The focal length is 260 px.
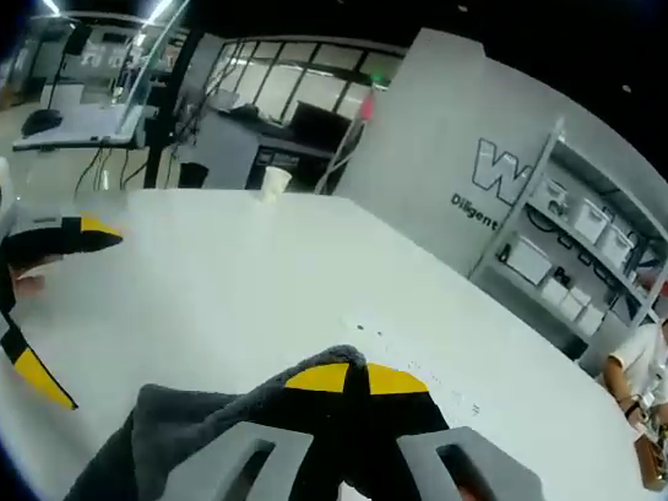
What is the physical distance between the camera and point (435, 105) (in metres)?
2.128

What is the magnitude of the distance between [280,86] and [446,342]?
4.680 m

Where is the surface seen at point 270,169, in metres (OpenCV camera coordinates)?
(-0.163, -0.203, 0.617)

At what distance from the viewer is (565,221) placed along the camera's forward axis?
1.318 meters

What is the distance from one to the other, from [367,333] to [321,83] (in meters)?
4.032

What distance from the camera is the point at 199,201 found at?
0.492 meters

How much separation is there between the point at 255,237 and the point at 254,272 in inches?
4.38

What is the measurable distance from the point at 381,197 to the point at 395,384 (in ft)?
8.626

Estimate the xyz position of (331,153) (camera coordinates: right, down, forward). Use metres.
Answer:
(-0.033, -1.003, 2.552)

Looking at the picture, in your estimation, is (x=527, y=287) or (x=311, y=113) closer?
(x=527, y=287)

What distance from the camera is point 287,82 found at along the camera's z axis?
3.702 meters

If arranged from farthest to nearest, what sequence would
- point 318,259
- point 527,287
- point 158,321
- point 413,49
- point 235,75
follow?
point 235,75
point 413,49
point 527,287
point 318,259
point 158,321

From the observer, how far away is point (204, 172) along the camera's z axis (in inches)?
74.83

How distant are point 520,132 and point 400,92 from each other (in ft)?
4.209

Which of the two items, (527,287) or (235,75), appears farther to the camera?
(235,75)

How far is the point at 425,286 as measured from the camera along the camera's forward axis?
619mm

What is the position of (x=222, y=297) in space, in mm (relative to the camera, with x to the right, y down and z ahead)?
(-145, 60, 309)

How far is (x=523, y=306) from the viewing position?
1.930m

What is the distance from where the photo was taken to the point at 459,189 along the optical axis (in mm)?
2234

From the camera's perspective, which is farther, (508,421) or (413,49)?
(413,49)

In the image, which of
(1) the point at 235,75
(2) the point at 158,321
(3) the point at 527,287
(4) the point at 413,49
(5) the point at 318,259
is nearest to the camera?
(2) the point at 158,321

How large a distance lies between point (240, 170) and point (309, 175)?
31.75 inches

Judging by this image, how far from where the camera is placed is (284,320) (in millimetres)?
325
